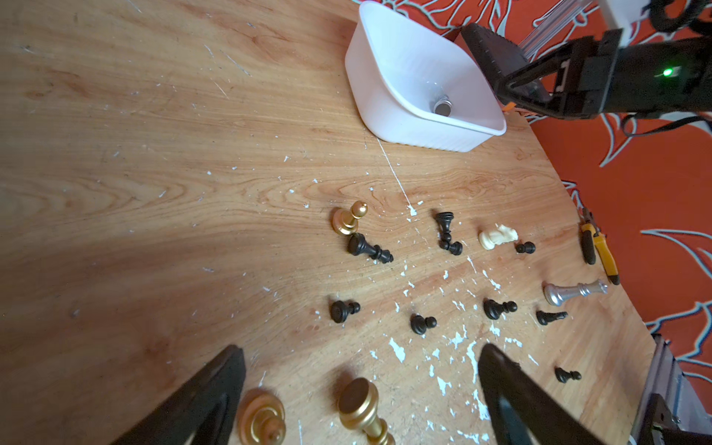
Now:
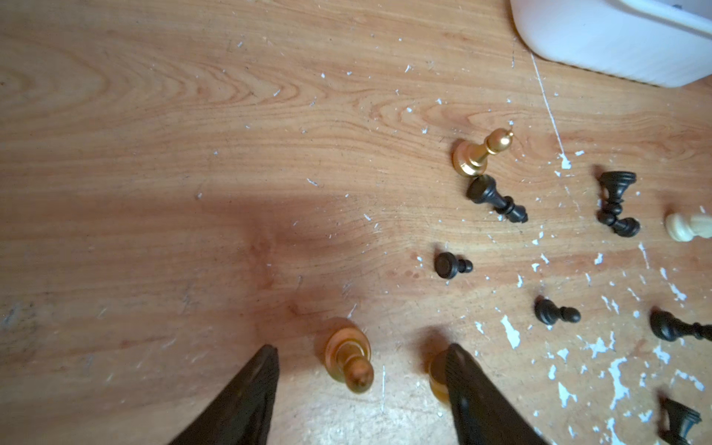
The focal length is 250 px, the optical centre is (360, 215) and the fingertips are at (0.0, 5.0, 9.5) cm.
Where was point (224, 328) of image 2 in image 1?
out of view
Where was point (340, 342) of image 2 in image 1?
[253, 413]
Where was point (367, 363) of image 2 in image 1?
[280, 421]
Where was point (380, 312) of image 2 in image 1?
[289, 370]
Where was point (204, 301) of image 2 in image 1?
[89, 428]
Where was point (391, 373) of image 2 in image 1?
[307, 424]
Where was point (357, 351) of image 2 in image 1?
[270, 413]
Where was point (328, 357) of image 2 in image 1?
[243, 432]
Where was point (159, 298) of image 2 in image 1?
out of view
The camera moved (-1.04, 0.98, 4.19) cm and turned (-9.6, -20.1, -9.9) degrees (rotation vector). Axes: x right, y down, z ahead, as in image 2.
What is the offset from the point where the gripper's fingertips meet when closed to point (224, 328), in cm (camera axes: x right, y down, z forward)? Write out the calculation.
Match in image 1: out of view, so can't triangulate
Depth by eye ≈ 12.8 cm
Right of the camera ≈ -7.0 cm
Down from the camera ≈ 5.4 cm
Offset = (right, down, depth) - fingertips = (-7.0, 5.4, 12.8) - (0.0, 5.0, 9.5) = (-7.0, 0.4, 3.3) cm
Would closing now pinch that exact spot? no
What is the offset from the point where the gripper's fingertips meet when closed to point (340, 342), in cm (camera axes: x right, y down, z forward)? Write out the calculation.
Match in image 1: (253, 413)
Lens distortion: small, but non-square pixels can throw off triangulation
Depth by eye ≈ 13.0 cm
Right of the camera ≈ -1.0 cm
Down from the camera ≈ 6.2 cm
Offset = (right, down, depth) - fingertips = (-1.0, 6.2, 13.0) - (0.0, 5.0, 9.5) = (-1.0, 1.2, 3.5) cm
Would closing now pinch that exact spot? no
